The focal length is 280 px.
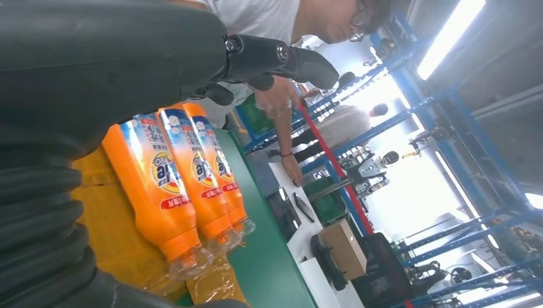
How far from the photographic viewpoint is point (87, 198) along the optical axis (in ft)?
1.045
